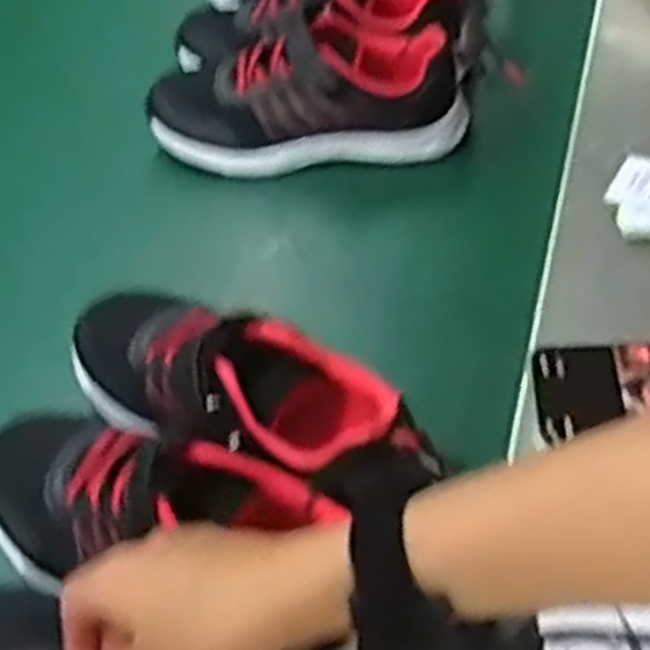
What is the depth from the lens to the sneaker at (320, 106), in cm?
77.0
